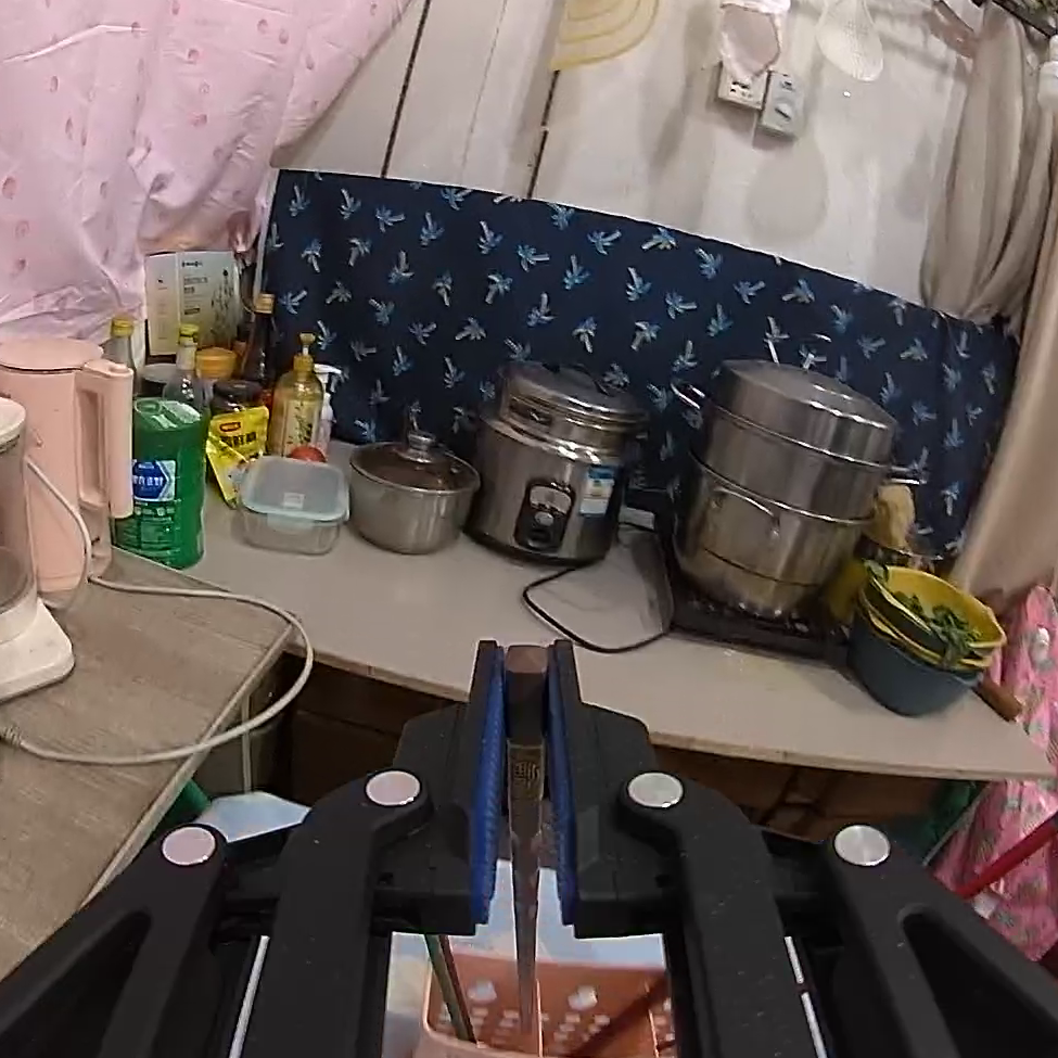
If the image were mirrored left-to-right, which side would the rice cooker be on relative to the green jug, left or right?
a. left
b. right
Answer:
a
Between the green jug and the rice cooker, which has the smaller pixel column number, counting from the image's left edge: the green jug or the rice cooker?
a. the green jug
b. the rice cooker
Answer:
a
